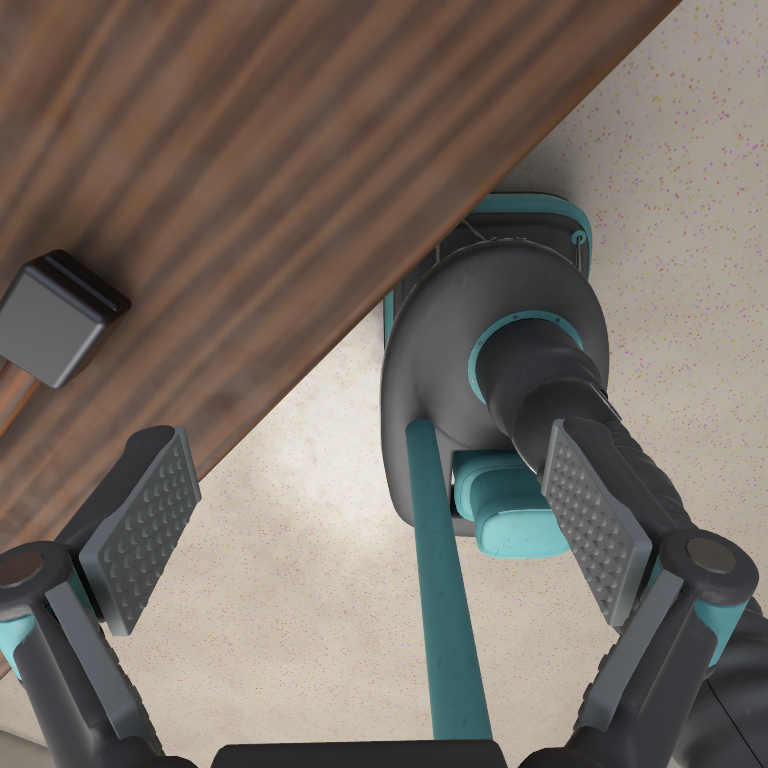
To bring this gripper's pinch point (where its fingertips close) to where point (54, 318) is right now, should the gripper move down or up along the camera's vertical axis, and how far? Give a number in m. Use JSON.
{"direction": "up", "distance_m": 0.060}

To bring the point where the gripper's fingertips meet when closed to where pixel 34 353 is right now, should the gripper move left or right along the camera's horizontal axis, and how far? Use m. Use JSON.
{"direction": "left", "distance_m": 0.217}

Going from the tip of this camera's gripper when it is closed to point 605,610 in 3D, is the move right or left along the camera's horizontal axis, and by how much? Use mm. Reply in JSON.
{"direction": "right", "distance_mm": 50}

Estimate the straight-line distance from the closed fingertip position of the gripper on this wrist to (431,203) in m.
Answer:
0.221

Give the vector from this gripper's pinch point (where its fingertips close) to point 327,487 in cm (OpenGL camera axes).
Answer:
(-15.9, -27.8, -127.3)

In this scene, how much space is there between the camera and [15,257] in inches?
12.60

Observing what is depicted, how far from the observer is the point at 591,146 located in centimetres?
99.9

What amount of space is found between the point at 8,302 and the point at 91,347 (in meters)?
0.050

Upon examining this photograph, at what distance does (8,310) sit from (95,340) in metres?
0.050

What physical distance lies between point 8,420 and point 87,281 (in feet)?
0.445

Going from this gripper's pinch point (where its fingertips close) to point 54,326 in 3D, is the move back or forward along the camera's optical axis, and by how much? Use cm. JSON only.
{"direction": "forward", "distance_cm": 16.4}

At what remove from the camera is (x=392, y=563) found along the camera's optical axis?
5.107 feet

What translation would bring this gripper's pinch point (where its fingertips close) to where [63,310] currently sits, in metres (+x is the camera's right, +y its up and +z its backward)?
(-0.189, 0.064, -0.158)

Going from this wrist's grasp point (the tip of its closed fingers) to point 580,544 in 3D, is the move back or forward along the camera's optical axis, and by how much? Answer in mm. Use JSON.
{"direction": "back", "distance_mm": 20}

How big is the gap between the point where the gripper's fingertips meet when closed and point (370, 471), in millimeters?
1269

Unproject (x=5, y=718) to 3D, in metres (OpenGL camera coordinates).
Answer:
(-1.501, -1.326, -1.937)

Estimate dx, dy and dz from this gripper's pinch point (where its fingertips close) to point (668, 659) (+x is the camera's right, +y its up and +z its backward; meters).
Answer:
(0.047, -0.022, 0.060)

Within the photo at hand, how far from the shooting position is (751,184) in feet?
3.402

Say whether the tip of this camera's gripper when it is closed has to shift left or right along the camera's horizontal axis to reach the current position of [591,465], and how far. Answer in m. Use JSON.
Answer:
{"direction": "right", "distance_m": 0.051}

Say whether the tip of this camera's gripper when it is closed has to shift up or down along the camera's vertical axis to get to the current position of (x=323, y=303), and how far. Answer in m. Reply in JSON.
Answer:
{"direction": "up", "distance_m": 0.076}
